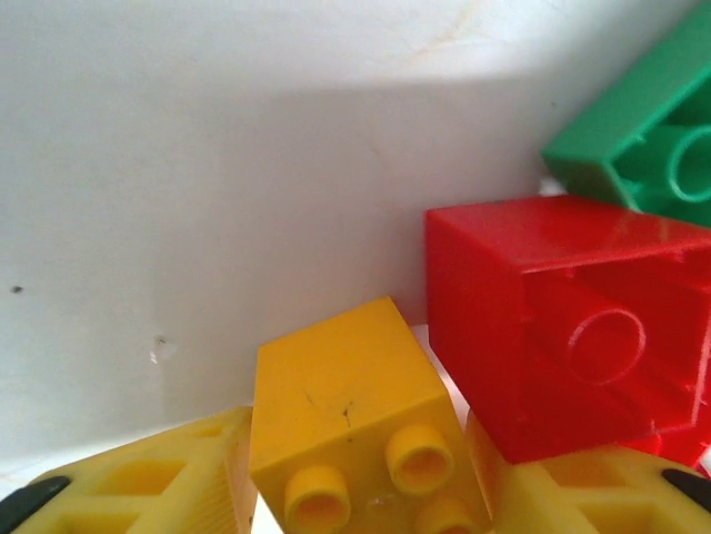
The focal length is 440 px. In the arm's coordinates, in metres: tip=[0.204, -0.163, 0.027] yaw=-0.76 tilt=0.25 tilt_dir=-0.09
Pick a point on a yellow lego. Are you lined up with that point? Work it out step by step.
Yellow lego: at (359, 451)
Spot straight below the gripper: (363, 429)
Error right in the picture ≈ -0.005 m
Error up in the picture ≈ 0.016 m, after correcting for the viewing angle (in raw pixels, the point is below the landing spot)
Picture right, in the arm's axes = (cos(yaw), sin(yaw)) = (cos(-0.76), sin(-0.76)) = (0.725, -0.689)
Picture up, in the arm's axes = (-sin(yaw), cos(yaw)) = (0.689, 0.725)
Move = error right * picture right + error up * picture up = -0.005 * (0.725, -0.689) + 0.016 * (0.689, 0.725) = (0.007, 0.015) m
Goal = tip + move = (0.204, -0.163) + (0.007, 0.015) = (0.211, -0.148) m
Distance to move = sqrt(0.007^2 + 0.015^2) = 0.017 m
Lined up (within 0.02 m)? 0.017 < 0.02, so yes
